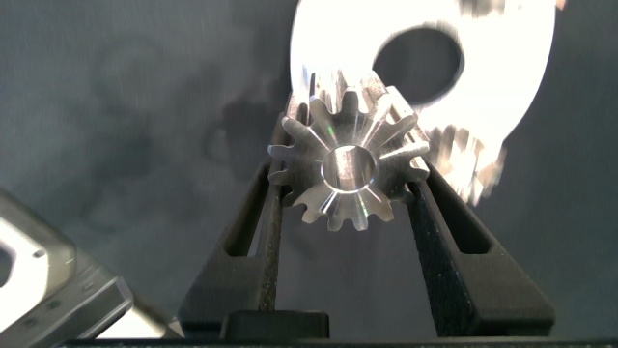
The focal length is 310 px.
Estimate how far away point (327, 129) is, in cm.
9.1
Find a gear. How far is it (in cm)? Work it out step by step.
Location: (352, 159)
Edge pixels: (295, 205), (402, 97)
Size in pixels = √((402 - 295)² + (205 - 97)²) = 152 px
True size ≈ 4.9 cm
Depth = focal length × true size / size in pixels = 310 × 4.9 / 152 = 10.0 cm
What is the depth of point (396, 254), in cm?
24.0
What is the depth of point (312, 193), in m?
0.101
